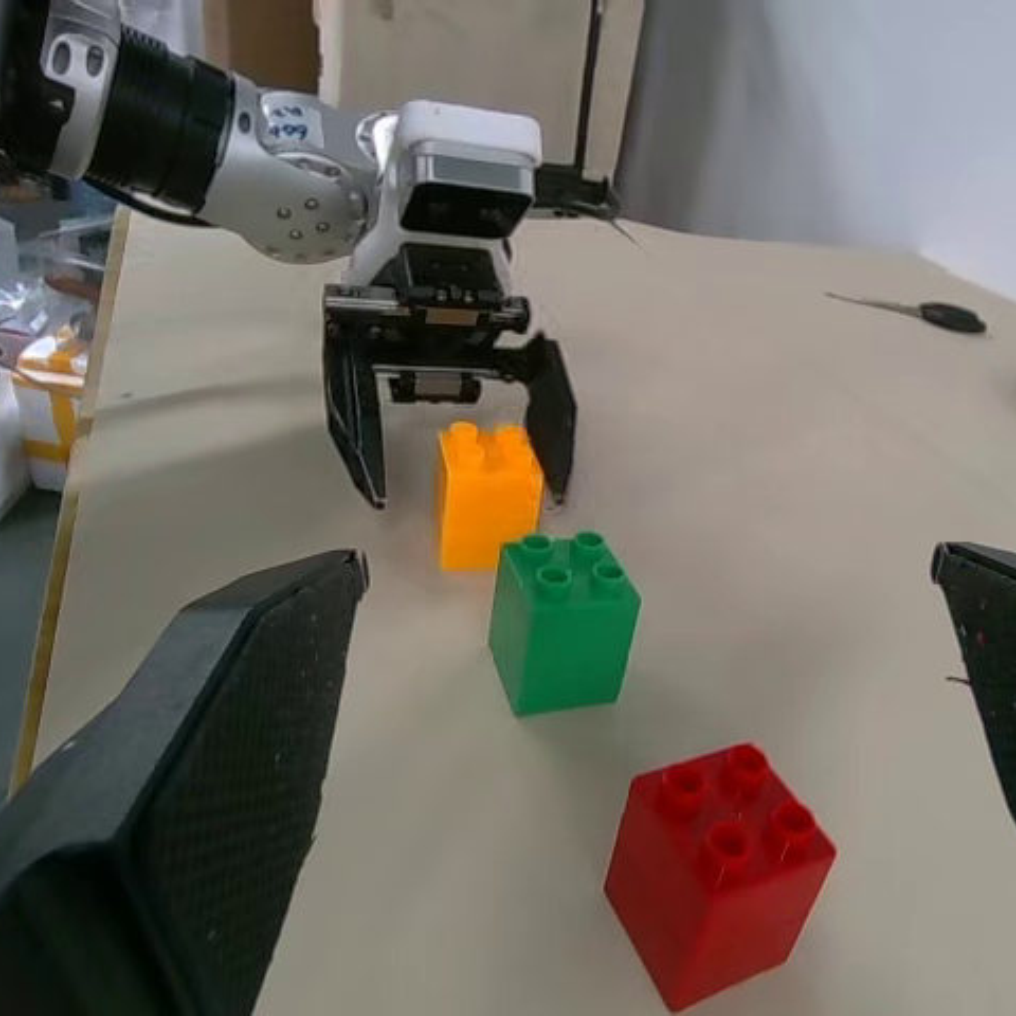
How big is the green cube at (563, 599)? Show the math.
Actual size ≈ 4.7 cm
Endpoints: (561, 541), (568, 708)
Apparent size = sqrt((568 - 561)^2 + (708 - 541)^2) = 167 px
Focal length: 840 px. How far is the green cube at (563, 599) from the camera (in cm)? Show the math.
Depth = focal length * actual size / apparent size = 840 * 4.7 / 167 = 23.6 cm
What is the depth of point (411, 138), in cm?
26.5
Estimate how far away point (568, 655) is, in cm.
22.6
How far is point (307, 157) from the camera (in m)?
0.326
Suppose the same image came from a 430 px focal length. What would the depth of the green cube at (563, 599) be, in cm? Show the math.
Depth = focal length * actual size / apparent size = 430 * 4.7 / 167 = 12.1 cm
